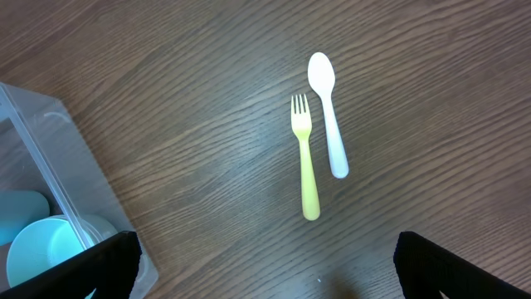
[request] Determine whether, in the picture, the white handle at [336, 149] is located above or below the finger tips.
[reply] Above
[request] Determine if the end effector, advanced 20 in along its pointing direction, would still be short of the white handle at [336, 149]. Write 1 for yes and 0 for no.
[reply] 0
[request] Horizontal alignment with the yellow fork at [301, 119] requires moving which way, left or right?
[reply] Right
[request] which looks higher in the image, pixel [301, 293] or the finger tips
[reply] The finger tips
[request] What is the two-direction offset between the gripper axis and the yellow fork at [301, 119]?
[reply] Right by 1.9 in, down by 1.6 in
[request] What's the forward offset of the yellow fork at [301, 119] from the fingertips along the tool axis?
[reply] 10.3 in
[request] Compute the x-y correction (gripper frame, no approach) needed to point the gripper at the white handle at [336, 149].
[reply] Right by 3.6 in, down by 2.8 in
